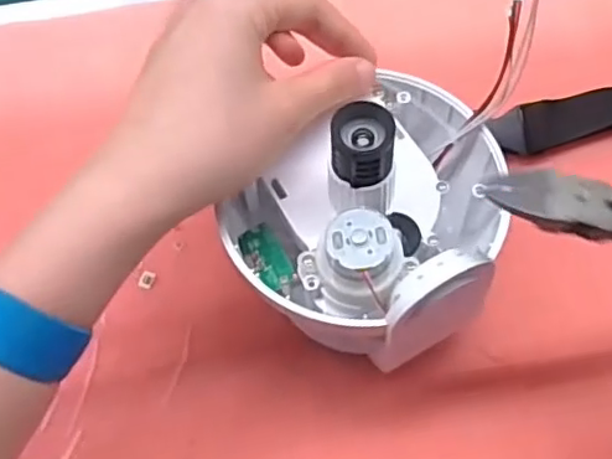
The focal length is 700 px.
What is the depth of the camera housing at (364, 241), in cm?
27.1
